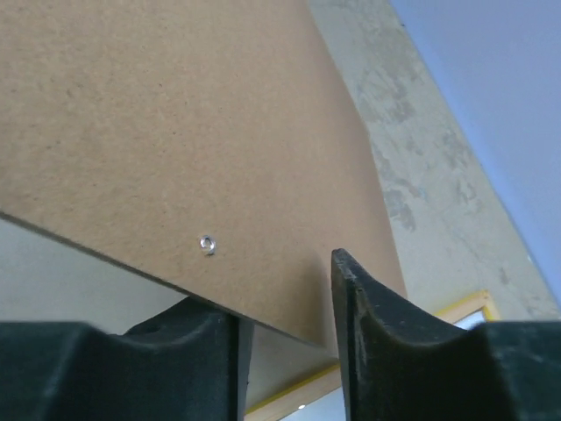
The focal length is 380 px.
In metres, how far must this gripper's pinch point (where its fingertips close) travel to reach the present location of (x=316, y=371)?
0.256

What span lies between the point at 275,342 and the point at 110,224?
31.5 cm

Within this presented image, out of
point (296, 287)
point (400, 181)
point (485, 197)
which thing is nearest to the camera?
point (296, 287)

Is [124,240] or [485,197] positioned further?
[485,197]

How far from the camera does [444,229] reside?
1.615 feet

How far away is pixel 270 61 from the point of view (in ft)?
0.600

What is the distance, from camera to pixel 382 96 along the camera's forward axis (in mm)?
553

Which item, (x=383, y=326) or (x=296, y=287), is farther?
(x=296, y=287)

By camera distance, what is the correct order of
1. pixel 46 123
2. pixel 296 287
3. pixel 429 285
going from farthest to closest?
pixel 429 285 > pixel 296 287 > pixel 46 123

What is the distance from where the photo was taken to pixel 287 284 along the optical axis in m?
0.122

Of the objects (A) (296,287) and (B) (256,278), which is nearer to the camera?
(B) (256,278)

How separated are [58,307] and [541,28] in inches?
25.22

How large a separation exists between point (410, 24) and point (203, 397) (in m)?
0.731

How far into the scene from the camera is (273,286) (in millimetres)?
114

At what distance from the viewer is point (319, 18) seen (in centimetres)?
57.1

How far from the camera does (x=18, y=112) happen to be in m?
0.062

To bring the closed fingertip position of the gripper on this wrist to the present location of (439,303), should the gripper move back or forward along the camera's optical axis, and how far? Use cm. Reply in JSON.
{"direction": "forward", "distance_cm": 29.4}

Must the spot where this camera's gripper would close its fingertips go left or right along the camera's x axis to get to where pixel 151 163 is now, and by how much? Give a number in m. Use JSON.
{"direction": "left", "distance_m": 0.034}

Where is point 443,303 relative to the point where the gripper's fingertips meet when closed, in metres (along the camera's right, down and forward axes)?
(0.191, 0.094, 0.296)

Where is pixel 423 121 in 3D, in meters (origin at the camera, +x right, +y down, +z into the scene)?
(0.216, -0.134, 0.565)

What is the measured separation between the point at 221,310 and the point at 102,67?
2.31 inches

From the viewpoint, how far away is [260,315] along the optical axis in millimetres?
103

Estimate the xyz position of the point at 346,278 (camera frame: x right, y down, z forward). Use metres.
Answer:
(0.019, 0.020, 0.109)

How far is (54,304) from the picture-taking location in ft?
1.017

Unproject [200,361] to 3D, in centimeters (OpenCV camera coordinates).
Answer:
(-1.3, 2.5, 6.4)

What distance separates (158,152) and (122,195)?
16 millimetres

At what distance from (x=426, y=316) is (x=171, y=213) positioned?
0.060 meters
